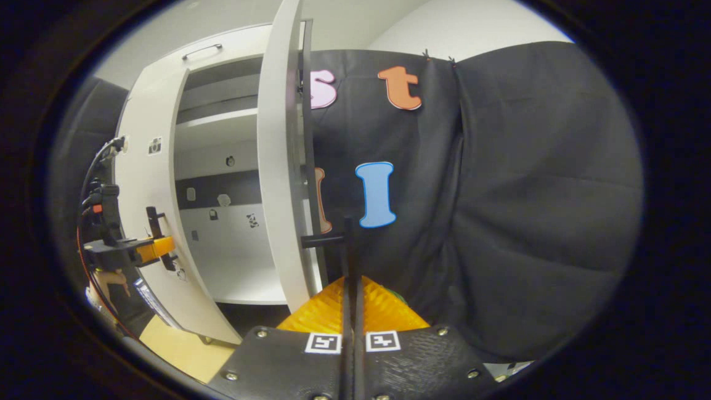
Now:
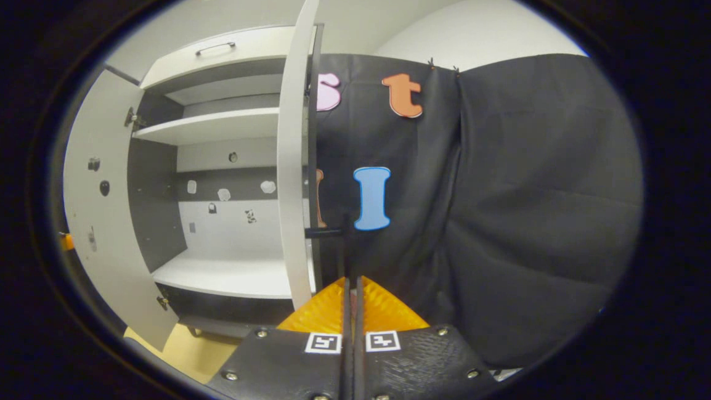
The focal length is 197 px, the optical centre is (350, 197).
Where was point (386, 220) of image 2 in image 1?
[392, 216]
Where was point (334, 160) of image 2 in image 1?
[334, 158]
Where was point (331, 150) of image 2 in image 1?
[331, 147]
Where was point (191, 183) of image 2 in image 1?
[190, 191]
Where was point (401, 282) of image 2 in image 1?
[411, 278]
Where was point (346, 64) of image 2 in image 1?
[340, 60]
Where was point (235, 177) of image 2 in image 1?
[234, 182]
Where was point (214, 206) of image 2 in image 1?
[215, 212]
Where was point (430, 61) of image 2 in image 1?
[425, 53]
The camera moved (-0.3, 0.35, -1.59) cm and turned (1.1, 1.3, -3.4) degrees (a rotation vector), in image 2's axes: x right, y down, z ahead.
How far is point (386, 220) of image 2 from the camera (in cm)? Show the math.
Match in image 1: (392, 216)
Lens distortion: small
With the camera's turn undone = (392, 216) rotated by (-1.1, -1.3, 3.4) degrees = (386, 222)
Parallax in y = 222 - 220 = 2 px, too small to triangulate
Depth: about 84.5 cm
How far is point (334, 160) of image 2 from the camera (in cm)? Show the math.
Match in image 1: (334, 158)
Lens distortion: small
With the camera's turn undone = (334, 158) rotated by (-1.1, -1.3, 3.4) degrees = (332, 161)
Parallax in x = 332 - 334 = -2 px, too small to triangulate
Depth: about 79.5 cm
